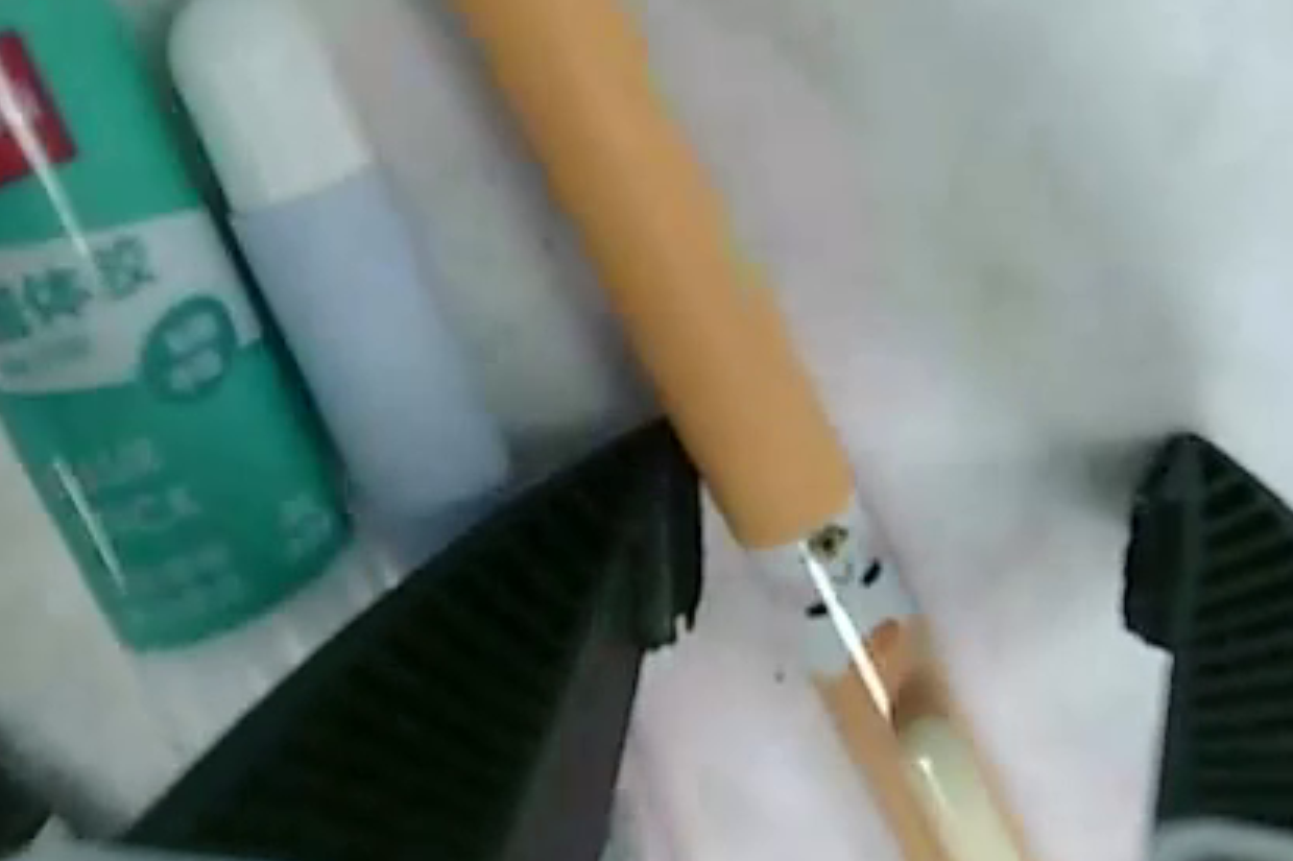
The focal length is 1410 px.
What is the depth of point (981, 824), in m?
0.134
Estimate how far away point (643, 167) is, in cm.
11.2
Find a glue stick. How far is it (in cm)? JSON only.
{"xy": [57, 267], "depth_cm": 10.4}
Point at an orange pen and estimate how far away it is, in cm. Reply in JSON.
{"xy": [590, 139], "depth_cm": 11.0}
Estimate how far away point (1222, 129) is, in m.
0.113
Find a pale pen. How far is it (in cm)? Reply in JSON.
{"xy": [342, 245], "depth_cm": 11.2}
